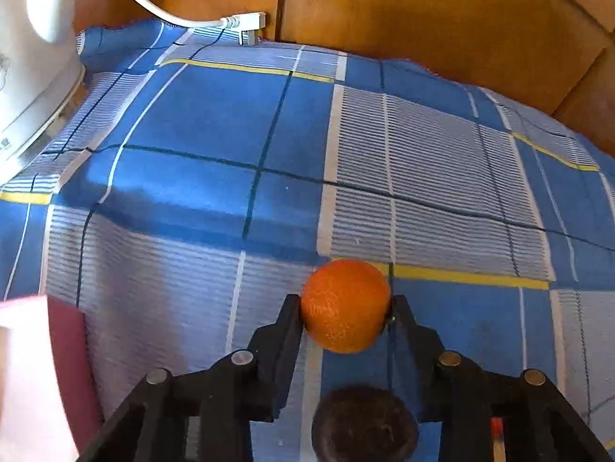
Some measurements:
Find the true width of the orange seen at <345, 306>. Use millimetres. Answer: Somewhere near 34 mm.
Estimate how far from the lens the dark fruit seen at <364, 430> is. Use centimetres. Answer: About 9.4 cm from the camera.
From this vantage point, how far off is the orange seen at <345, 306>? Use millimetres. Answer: The depth is 102 mm.
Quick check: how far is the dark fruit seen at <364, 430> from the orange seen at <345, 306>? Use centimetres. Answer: ~5.2 cm
